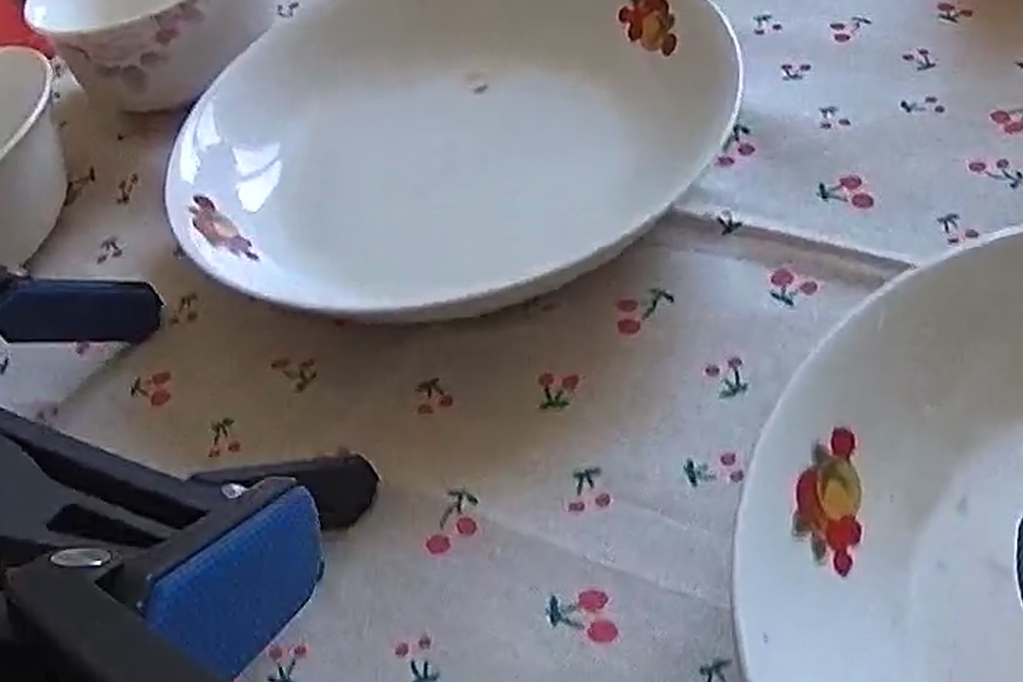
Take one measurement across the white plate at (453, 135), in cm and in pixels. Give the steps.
Real span ≈ 18.0 cm
Edges: (172, 221), (739, 51)
Span in pixels = √((739 − 172)² + (221 − 51)²) = 592 px
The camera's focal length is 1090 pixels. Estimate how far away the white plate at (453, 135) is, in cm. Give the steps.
Distance = focal length × real span ÷ span in pixels = 1090 × 18.0 ÷ 592 = 33.1 cm
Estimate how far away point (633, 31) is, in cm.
37.0
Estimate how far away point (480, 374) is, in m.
0.286
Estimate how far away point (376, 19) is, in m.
0.383
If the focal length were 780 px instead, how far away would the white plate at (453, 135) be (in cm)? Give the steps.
Distance = focal length × real span ÷ span in pixels = 780 × 18.0 ÷ 592 = 23.7 cm
